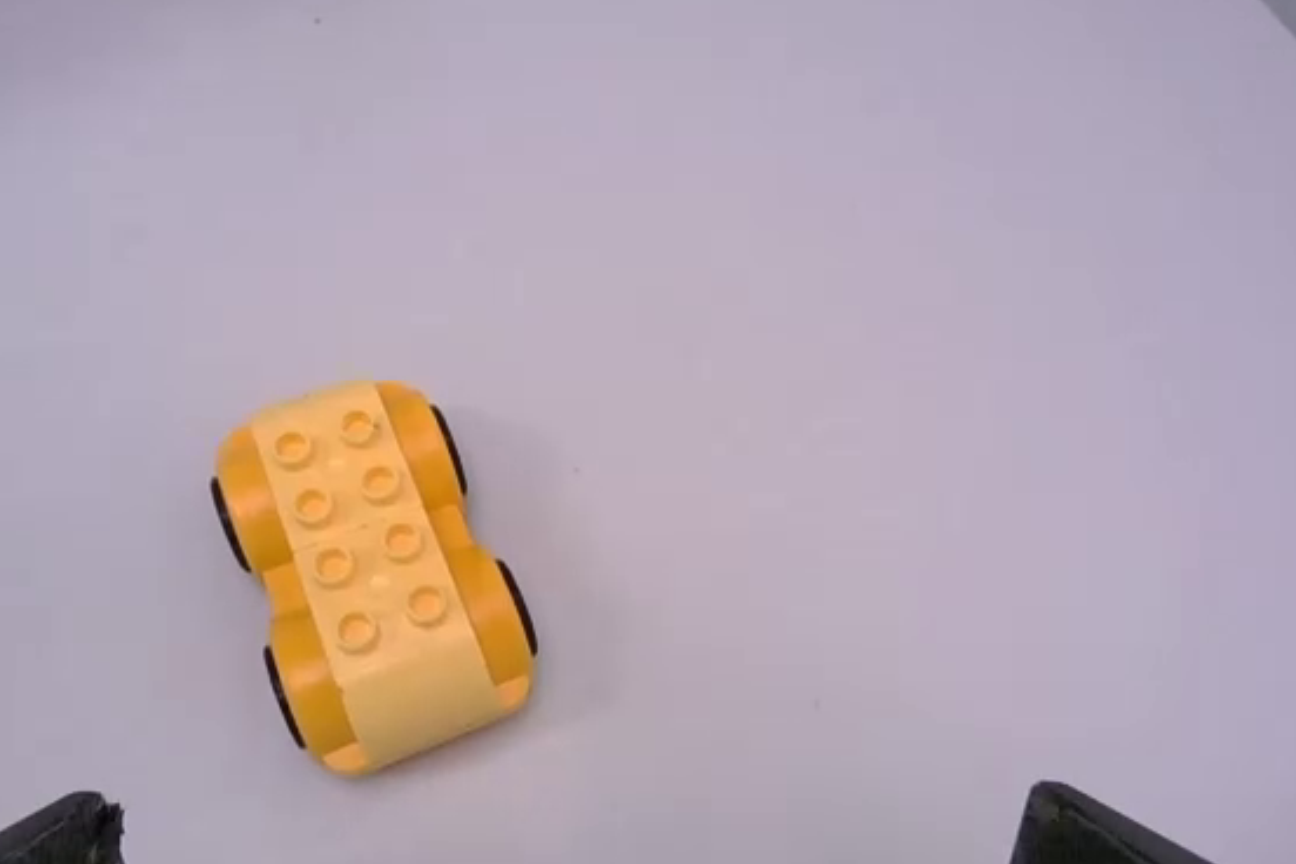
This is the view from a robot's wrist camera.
the paler yellow block breadth (centimeters): 5.0
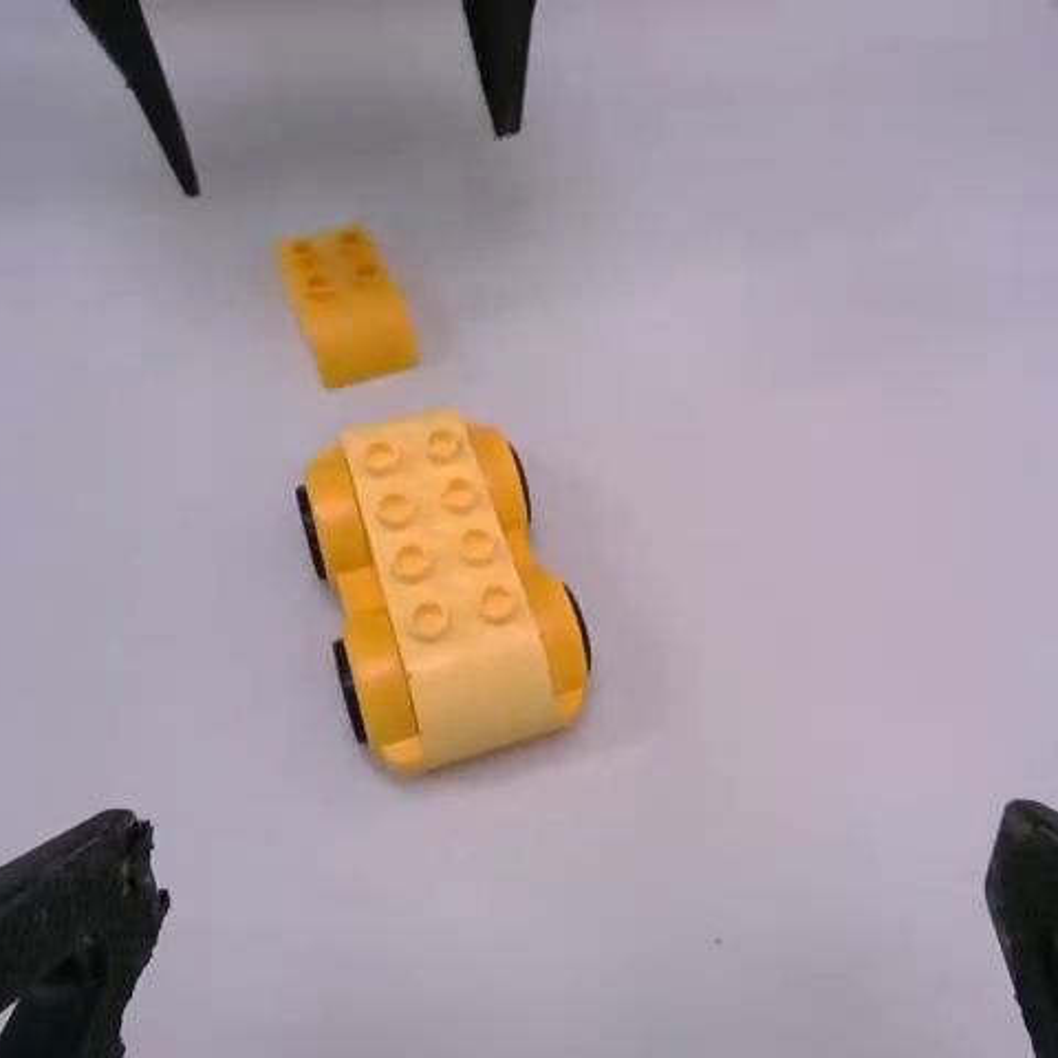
the yellow block @ (351,309) breadth (centimeters): 3.2
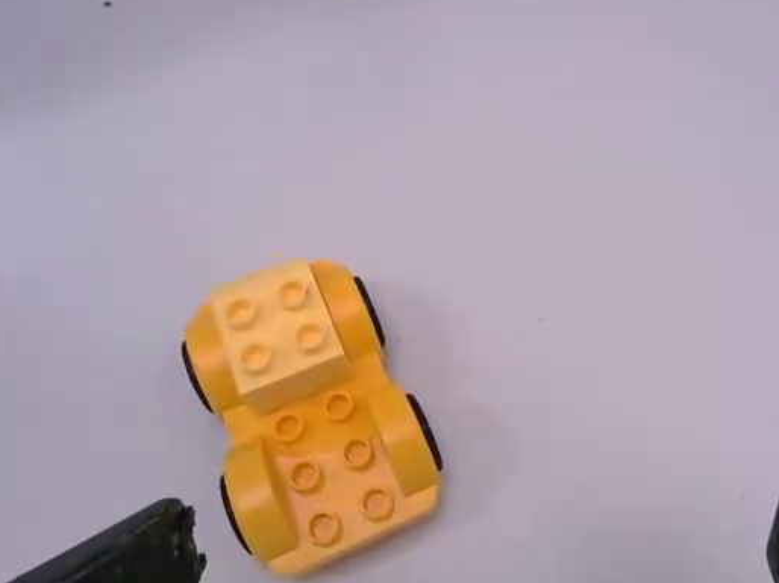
the yellow brick @ (281,339) breadth (centimeters): 3.1
